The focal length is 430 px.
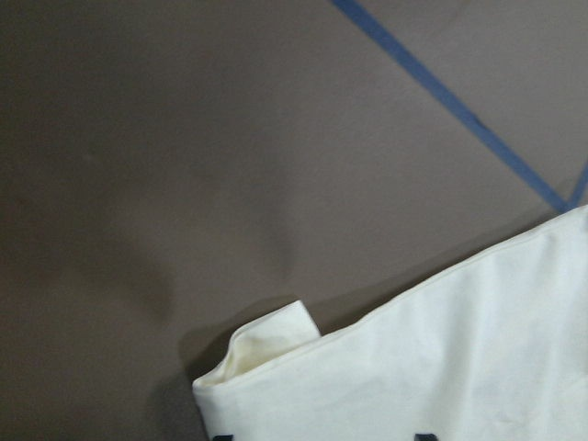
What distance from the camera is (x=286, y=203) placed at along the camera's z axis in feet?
0.70

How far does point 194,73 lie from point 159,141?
0.03 meters

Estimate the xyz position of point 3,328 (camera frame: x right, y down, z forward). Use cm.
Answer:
(-11.8, 4.3, 17.2)

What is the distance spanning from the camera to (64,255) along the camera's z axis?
0.586 ft

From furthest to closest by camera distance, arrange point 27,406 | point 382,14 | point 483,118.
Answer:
point 483,118 > point 382,14 > point 27,406

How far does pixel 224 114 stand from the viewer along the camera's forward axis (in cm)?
19.8

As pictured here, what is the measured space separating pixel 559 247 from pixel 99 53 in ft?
0.94

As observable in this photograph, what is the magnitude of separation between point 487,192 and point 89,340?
228 mm

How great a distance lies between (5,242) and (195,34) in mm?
118

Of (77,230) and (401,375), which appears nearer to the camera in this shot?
(77,230)

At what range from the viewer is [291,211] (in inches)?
8.41

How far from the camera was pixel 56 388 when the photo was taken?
0.18 m

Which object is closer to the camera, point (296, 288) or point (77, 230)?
point (77, 230)

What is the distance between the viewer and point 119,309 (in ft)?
0.62

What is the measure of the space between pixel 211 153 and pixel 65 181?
0.06 meters

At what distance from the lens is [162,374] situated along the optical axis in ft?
0.65

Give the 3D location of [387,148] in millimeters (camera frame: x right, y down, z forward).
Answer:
(50, -40, 230)

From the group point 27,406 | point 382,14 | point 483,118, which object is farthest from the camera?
point 483,118

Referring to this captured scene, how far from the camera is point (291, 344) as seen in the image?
21.2 centimetres

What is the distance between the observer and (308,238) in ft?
0.71

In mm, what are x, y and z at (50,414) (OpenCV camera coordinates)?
(-104, 82, 181)

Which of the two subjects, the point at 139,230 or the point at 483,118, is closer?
the point at 139,230

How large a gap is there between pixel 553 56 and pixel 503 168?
0.08 meters
